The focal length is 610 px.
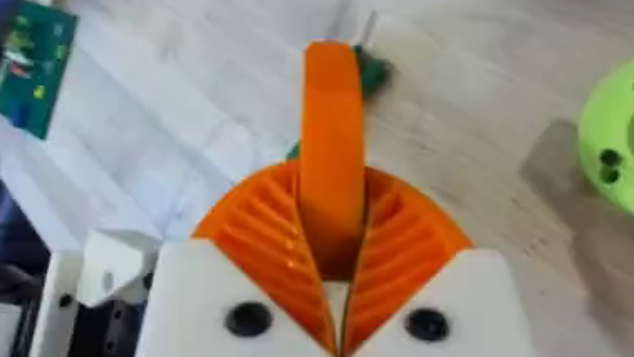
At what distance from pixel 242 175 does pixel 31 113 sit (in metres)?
0.406

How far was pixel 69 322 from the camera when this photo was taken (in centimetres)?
34.7

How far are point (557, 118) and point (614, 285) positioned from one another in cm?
10.1

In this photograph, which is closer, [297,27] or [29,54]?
[297,27]

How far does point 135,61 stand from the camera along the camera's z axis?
66.2cm

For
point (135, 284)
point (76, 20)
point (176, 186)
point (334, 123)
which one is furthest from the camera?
point (76, 20)

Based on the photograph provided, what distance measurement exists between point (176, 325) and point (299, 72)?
15.03 inches

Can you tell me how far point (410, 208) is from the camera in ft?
0.571

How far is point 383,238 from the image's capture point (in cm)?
16.9

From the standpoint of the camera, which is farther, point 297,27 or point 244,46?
point 244,46

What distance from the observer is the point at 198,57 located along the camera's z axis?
0.591 m

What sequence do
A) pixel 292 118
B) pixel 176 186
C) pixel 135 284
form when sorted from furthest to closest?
pixel 176 186 > pixel 292 118 > pixel 135 284

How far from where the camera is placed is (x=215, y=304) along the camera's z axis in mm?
146

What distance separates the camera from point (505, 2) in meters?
0.392

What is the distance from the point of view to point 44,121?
0.773 metres

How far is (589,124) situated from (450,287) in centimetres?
22.1

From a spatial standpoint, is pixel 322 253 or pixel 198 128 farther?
pixel 198 128

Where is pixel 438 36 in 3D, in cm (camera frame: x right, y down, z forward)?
(8.4, -9.9, 42.1)

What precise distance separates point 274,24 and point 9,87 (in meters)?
0.482

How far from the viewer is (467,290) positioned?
14.9cm

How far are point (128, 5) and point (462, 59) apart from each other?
1.409ft

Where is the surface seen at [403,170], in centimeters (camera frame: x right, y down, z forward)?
(6.0, -0.6, 42.6)

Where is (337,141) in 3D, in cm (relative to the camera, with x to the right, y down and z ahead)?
(0.6, -1.1, 17.8)
